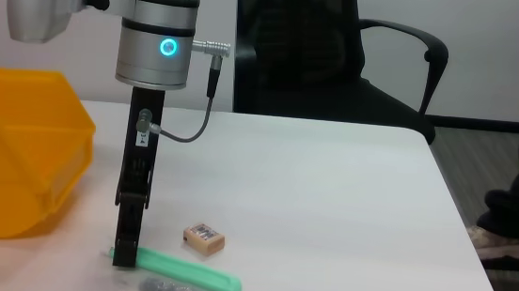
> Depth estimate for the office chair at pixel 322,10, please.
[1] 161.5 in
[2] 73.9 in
2
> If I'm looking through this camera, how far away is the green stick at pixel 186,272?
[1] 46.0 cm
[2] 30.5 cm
1
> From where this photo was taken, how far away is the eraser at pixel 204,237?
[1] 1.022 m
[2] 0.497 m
2
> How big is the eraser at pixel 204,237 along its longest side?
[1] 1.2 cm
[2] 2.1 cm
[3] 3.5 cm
3
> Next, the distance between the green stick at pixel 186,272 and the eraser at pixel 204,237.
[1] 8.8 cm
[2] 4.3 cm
2
